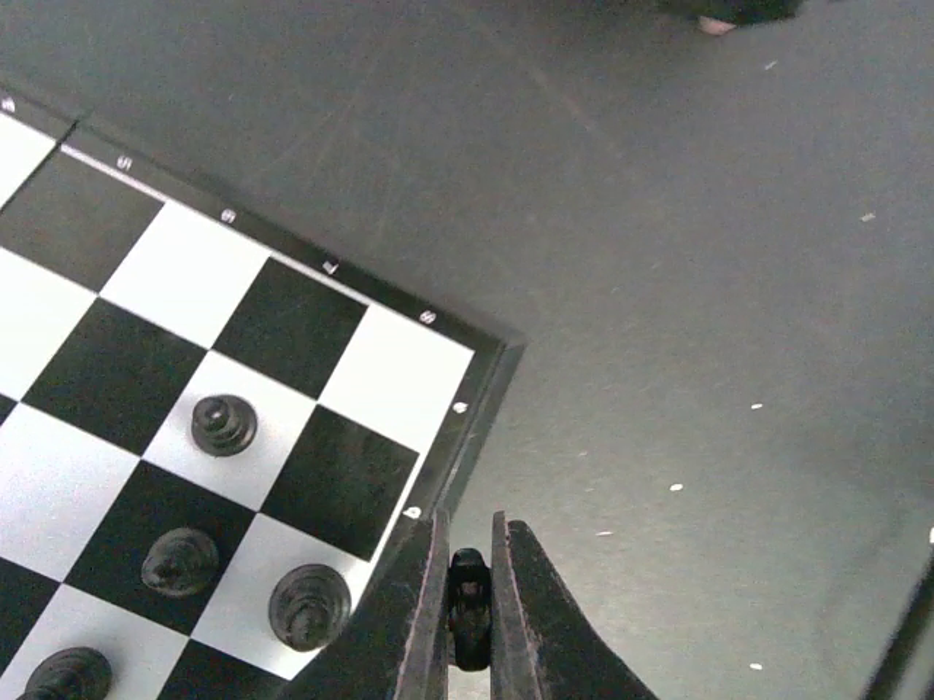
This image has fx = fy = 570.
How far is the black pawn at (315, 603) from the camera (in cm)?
13.3
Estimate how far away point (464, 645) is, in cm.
9.0
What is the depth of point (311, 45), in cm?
19.9
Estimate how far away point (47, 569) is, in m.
0.130
